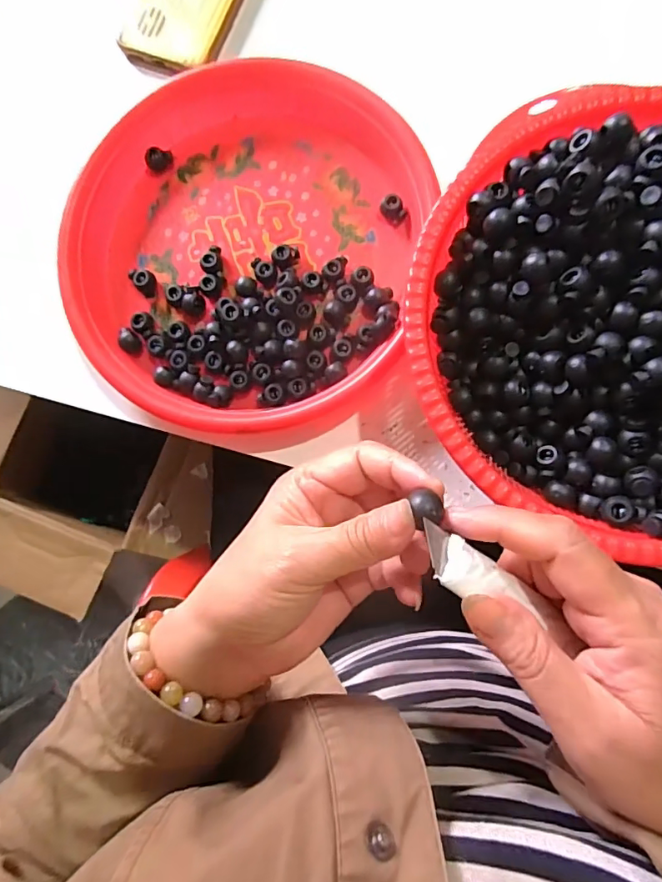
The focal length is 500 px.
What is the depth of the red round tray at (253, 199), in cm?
34.4
